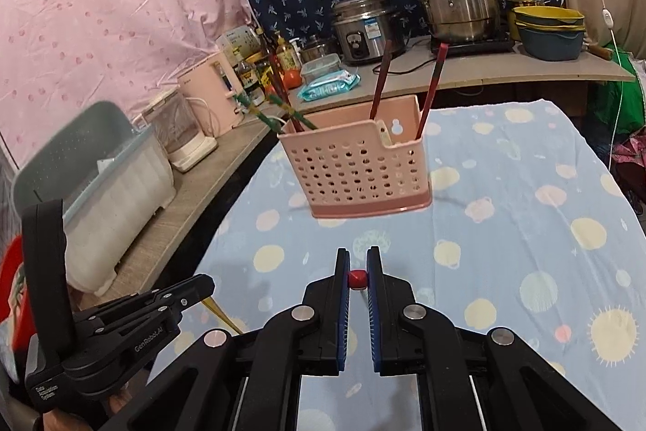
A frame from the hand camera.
Question: how far away is the pink basket from the camera in this shot
1) 8.2 centimeters 2) 38.2 centimeters 3) 3.8 centimeters 4) 17.7 centimeters
Answer: 2

Question: Give me the width of the pink basket, please.
1) 7.1 centimeters 2) 18.2 centimeters 3) 29.1 centimeters 4) 11.4 centimeters
Answer: 2

Question: Tell me the distance from the viewpoint to the red chopstick at (442,47).
1) 23.7 centimeters 2) 11.3 centimeters 3) 5.4 centimeters
Answer: 1

